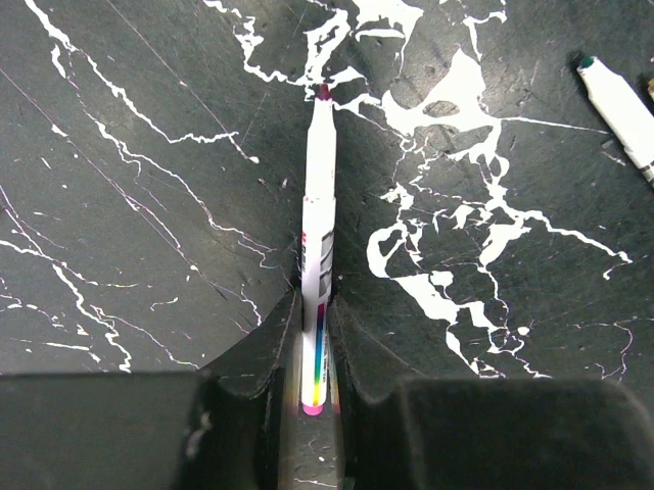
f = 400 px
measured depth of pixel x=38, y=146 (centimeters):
12.1
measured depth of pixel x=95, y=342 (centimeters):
16.5
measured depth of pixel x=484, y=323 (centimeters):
15.3
